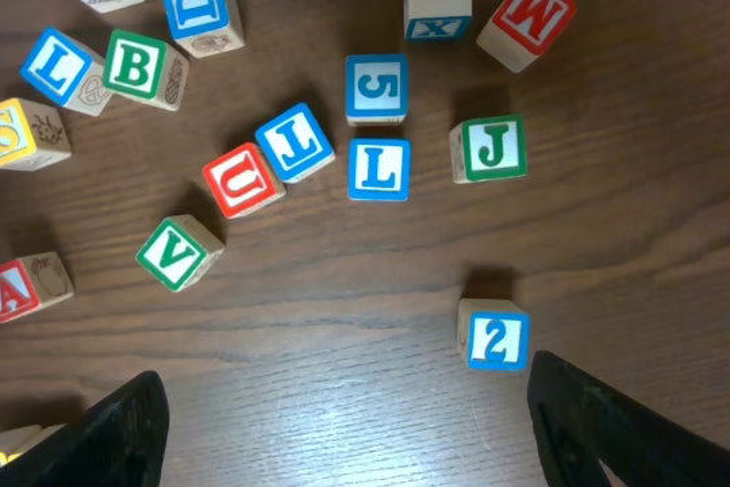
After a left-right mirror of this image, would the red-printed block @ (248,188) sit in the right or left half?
right
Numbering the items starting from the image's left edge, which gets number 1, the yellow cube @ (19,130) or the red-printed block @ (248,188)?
the yellow cube
